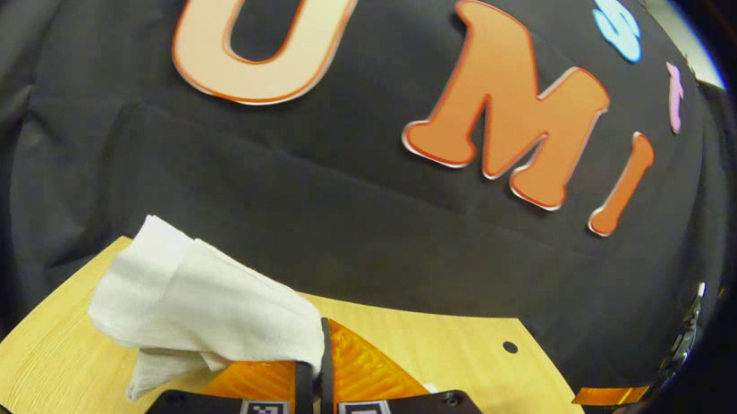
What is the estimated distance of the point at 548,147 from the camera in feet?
1.472

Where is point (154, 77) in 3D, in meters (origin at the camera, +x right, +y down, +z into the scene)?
(-0.331, -0.239, 0.316)

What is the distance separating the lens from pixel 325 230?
1.664 ft

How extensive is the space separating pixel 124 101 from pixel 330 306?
2.046 ft

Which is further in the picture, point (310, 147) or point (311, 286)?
point (311, 286)

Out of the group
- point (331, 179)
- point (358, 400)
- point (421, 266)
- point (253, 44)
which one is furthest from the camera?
point (421, 266)

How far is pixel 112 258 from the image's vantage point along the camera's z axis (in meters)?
0.398

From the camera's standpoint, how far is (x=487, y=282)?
2.057ft

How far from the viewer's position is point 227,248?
50.9 cm

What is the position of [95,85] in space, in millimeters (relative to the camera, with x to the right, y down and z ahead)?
(-475, -252, 287)

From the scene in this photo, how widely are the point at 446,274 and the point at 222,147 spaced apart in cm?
52.6

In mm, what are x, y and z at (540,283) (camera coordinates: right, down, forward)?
(487, 236, 667)

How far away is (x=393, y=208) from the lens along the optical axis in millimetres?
489

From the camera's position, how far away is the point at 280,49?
1.114 feet

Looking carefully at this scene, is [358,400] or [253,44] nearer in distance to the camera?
[358,400]

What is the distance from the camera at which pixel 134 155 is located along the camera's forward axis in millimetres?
384

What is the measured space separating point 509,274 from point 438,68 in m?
0.536

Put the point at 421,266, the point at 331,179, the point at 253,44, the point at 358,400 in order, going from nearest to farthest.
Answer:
the point at 358,400
the point at 253,44
the point at 331,179
the point at 421,266

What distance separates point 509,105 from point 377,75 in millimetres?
225

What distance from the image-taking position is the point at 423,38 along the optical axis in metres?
0.351

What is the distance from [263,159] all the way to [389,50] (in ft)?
0.901

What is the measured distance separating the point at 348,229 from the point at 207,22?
1.521 feet

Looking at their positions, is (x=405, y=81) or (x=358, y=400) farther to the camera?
(x=405, y=81)
